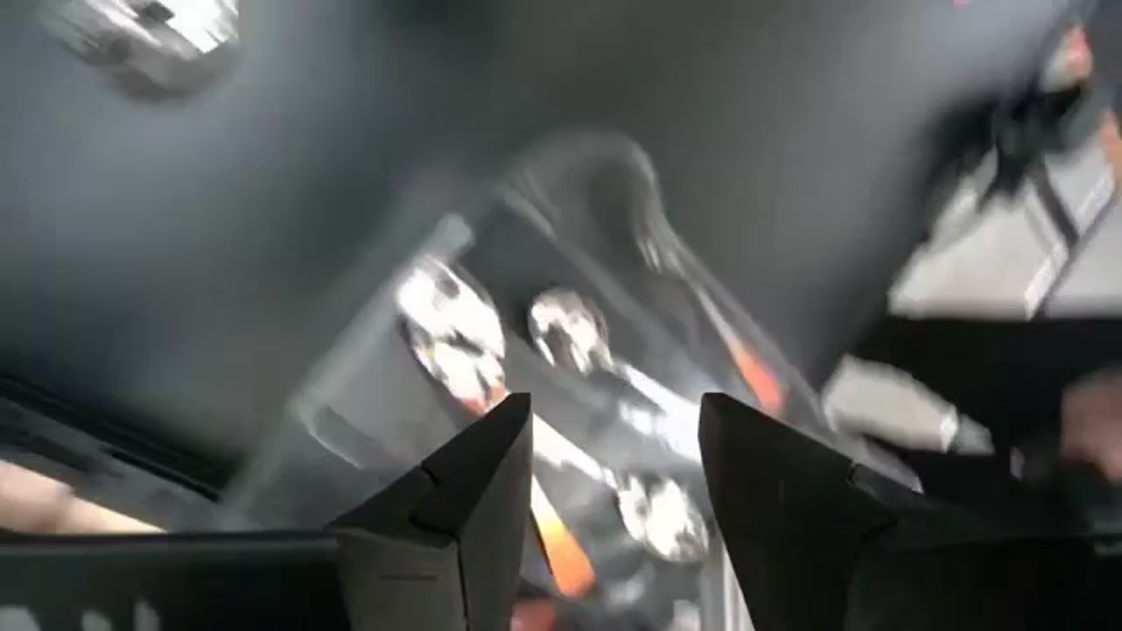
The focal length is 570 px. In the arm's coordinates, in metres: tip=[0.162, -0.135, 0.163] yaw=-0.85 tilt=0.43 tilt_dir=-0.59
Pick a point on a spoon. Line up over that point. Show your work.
Spoon: pixel (453, 326)
Where the gripper would land: (439, 282)
Offset right in the picture ≈ 0.005 m
Offset up in the picture ≈ -0.022 m
Picture right, in the arm's axes = (cos(yaw), sin(yaw)) = (cos(-0.85), sin(-0.85)) = (0.660, -0.751)
Picture up, in the arm's axes = (-sin(yaw), cos(yaw)) = (0.751, 0.660)
Move = offset right · picture right + offset up · picture up = 0.005 · (0.660, -0.751) + (-0.022) · (0.751, 0.660) = (-0.013, -0.018) m
Goal = tip + move = (0.162, -0.135) + (-0.013, -0.018) = (0.149, -0.153) m
Length of the move = √((-0.013)² + (-0.018)²) = 0.022 m
Lined up already (within 0.02 m)? 0.022 ≥ 0.02, so no
